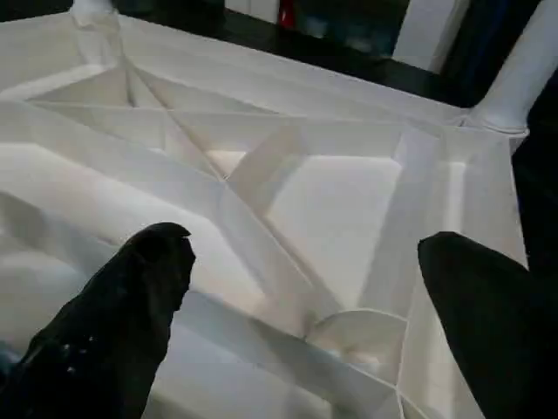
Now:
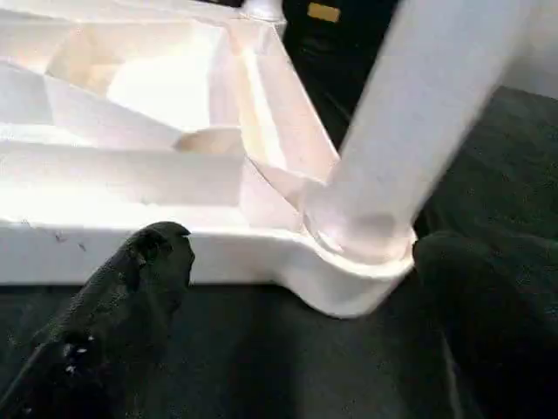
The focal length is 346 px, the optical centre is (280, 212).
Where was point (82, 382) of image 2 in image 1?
on the gripper
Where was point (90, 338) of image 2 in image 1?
on the gripper
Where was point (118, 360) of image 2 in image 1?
on the gripper
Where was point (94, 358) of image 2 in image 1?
on the gripper
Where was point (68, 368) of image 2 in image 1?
on the gripper
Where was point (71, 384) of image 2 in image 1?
on the gripper
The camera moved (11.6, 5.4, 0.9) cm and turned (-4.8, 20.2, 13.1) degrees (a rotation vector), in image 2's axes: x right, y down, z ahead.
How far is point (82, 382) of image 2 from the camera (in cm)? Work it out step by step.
Same point in image 1: it moves with the camera, so can't triangulate
Estimated depth ≈ 5.7 cm
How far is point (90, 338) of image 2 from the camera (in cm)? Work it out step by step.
Same point in image 1: it moves with the camera, so can't triangulate
Estimated depth ≈ 5.9 cm
